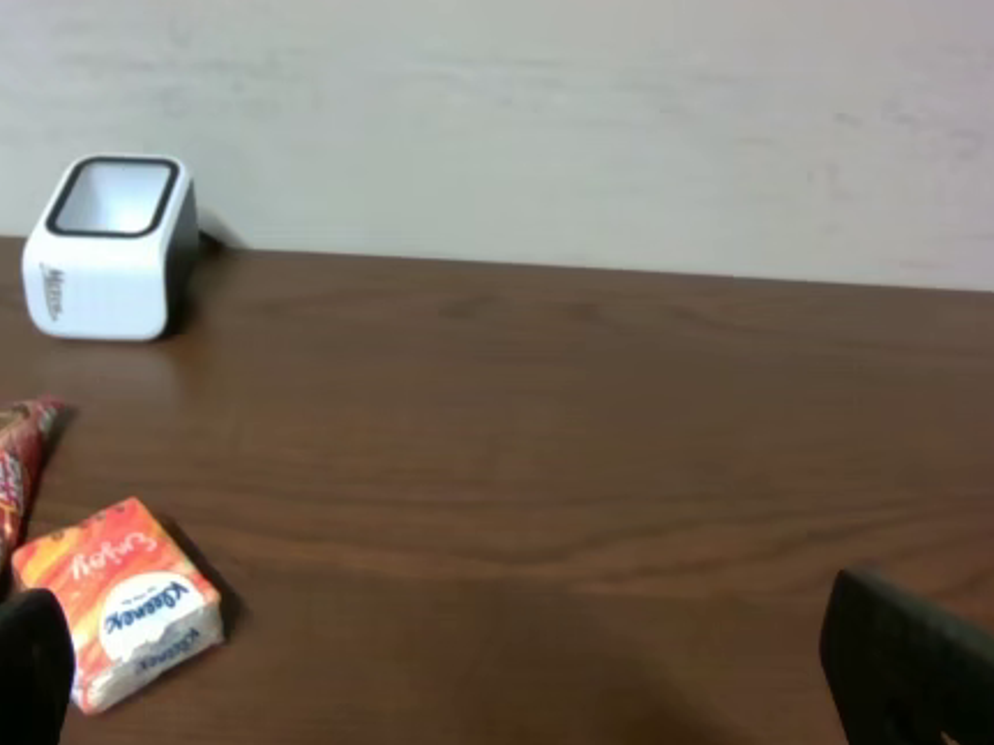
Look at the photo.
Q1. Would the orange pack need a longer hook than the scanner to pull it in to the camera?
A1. No.

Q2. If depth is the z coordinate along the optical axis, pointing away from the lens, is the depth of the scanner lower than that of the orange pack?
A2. No.

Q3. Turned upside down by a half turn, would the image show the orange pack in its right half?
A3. Yes.

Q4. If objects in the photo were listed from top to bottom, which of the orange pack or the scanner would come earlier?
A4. The scanner.

